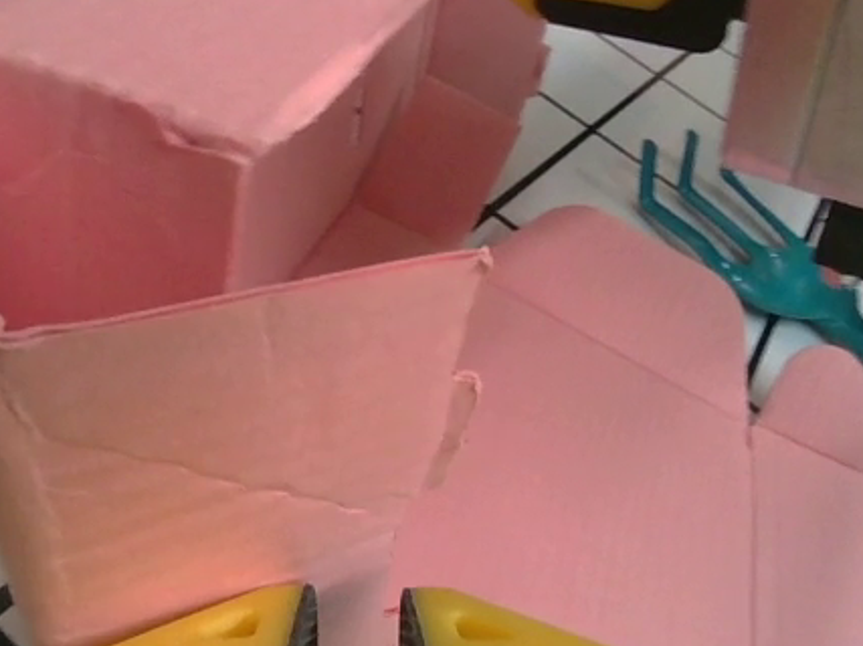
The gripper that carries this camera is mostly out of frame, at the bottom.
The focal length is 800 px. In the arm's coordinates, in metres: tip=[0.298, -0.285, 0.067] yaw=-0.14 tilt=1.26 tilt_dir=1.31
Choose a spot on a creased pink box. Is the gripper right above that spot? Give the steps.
Creased pink box: pixel (211, 370)
Where the gripper would land: (359, 624)
Offset right in the image ≈ -0.026 m
Offset up in the image ≈ 0.002 m
Image right, in the arm's axes = (cos(yaw), sin(yaw)) = (cos(-0.14), sin(-0.14)) = (0.990, -0.140)
Image up, in the arm's axes = (-sin(yaw), cos(yaw)) = (0.140, 0.990)
Move = offset right · image right + offset up · image up = -0.026 · (0.990, -0.140) + 0.002 · (0.140, 0.990) = (-0.025, 0.006) m
New position = tip + move = (0.298, -0.285) + (-0.025, 0.006) = (0.273, -0.279) m
Length of the move = √((-0.025)² + 0.006²) = 0.026 m
Lined up (within 0.02 m)? 0.026 ≥ 0.02, so no
